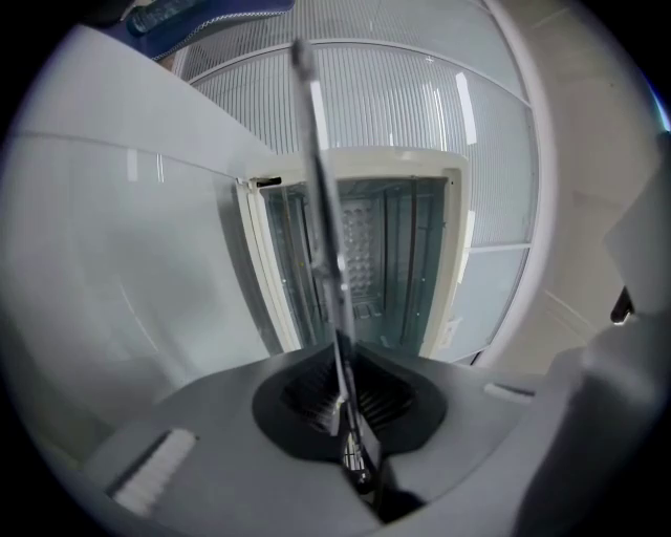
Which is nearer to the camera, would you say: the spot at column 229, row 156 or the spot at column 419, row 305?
spot at column 229, row 156
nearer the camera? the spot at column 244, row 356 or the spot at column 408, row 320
spot at column 244, row 356
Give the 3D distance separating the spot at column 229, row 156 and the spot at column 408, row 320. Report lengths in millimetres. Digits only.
367
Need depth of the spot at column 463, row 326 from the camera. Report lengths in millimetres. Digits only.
982
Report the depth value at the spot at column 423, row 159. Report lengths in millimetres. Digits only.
130
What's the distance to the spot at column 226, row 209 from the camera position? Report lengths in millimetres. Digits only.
133
